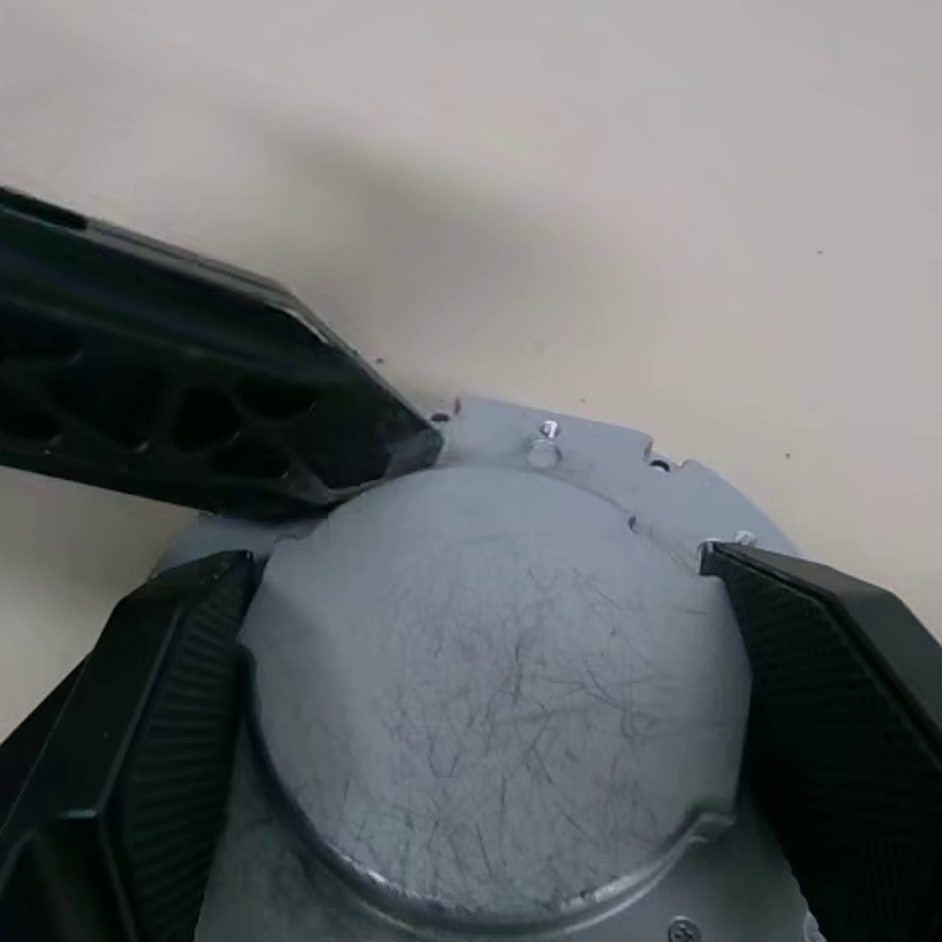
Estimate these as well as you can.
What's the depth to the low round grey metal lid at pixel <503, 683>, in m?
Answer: 0.084 m.
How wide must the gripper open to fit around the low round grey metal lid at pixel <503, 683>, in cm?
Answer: 5.2 cm.
